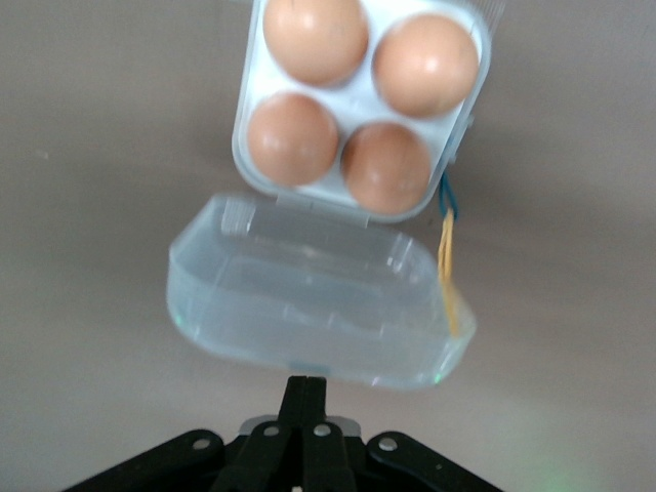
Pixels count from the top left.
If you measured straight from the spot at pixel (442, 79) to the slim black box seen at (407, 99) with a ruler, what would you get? not in view
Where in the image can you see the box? (359, 103)
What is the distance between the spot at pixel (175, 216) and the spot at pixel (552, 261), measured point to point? 242 millimeters
